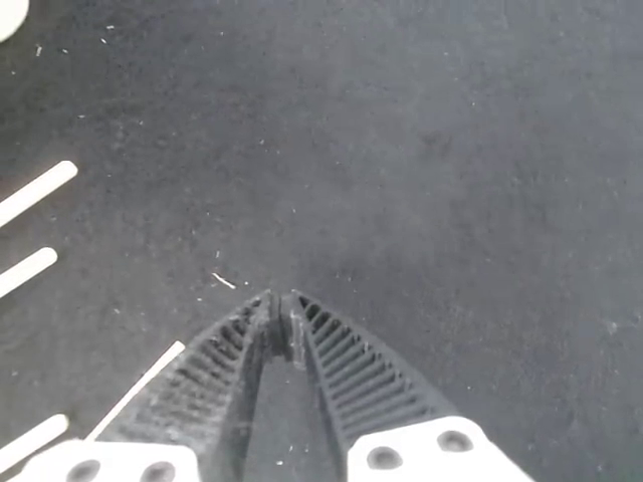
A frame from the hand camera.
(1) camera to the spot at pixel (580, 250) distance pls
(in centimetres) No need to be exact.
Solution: 17
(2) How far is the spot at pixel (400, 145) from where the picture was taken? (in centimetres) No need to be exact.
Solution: 16
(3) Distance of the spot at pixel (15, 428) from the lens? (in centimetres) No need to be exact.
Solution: 13
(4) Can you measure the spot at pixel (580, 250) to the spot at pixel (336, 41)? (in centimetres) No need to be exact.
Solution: 12
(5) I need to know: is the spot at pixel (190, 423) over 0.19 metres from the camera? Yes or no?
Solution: no
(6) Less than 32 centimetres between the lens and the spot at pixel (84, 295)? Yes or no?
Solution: yes
